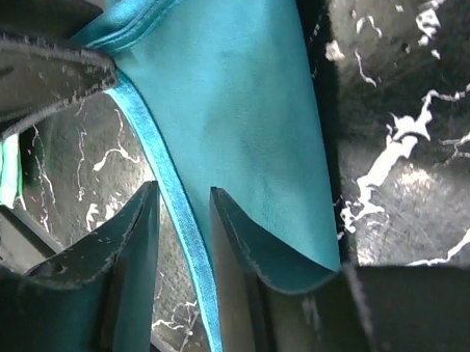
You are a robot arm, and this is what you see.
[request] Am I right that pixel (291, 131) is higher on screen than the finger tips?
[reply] Yes.
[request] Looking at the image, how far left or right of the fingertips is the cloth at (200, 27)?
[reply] Approximately 0.7 cm right.
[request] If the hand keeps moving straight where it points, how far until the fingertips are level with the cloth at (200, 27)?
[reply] 3.9 cm or so.
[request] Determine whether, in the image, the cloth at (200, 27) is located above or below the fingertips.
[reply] The cloth at (200, 27) appears above the fingertips in the image.
